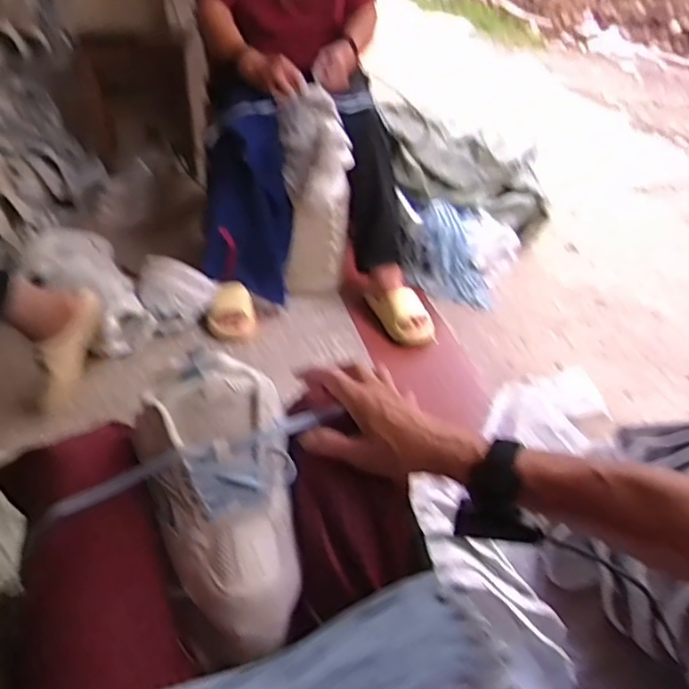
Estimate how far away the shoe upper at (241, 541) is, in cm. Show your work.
Endpoints: (187, 358), (275, 649)
Real span ≈ 25.2 cm
Span in pixels = √((275 - 187)² + (649 - 358)²) = 304 px
Focal length ≈ 600 px
Depth = focal length · real span / span in pixels = 600 · 25.2 / 304 = 49.7 cm
